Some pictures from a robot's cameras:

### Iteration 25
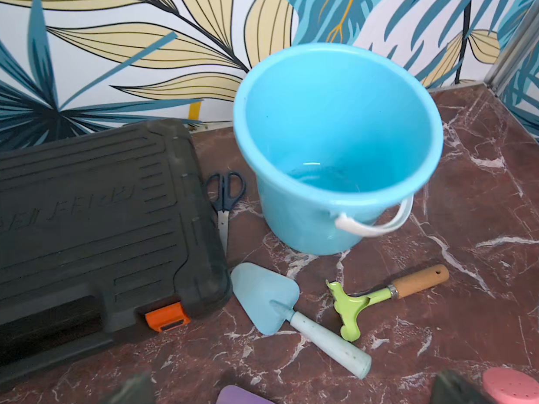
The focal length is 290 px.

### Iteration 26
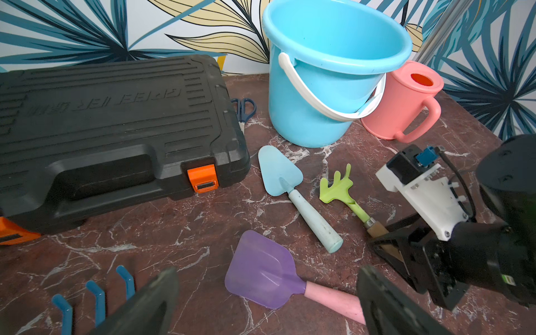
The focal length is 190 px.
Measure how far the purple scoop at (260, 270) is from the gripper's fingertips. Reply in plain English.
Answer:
The gap from the gripper tips to the purple scoop at (260, 270) is around 17.4 cm.
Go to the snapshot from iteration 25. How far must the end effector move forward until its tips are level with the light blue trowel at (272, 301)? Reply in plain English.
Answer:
Only counting the approach direction, the light blue trowel at (272, 301) is forward of the fingertip plane by 22.6 cm.
